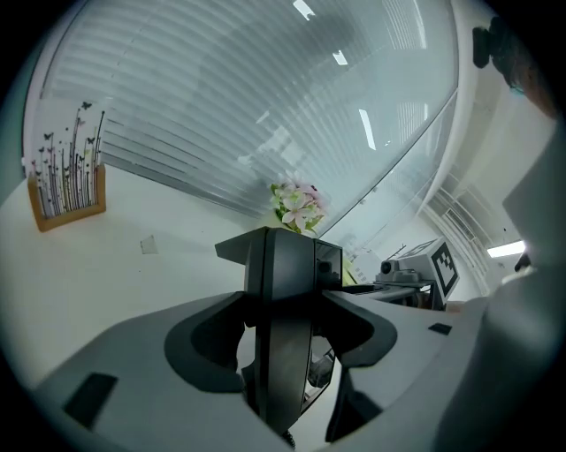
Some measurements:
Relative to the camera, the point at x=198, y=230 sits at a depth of twenty-two centimetres.
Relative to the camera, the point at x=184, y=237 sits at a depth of nineteen centimetres.
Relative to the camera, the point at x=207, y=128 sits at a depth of twenty-one centimetres.
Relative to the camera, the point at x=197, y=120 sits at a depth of nineteen centimetres.
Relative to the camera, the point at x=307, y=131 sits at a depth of thirty-one centimetres.
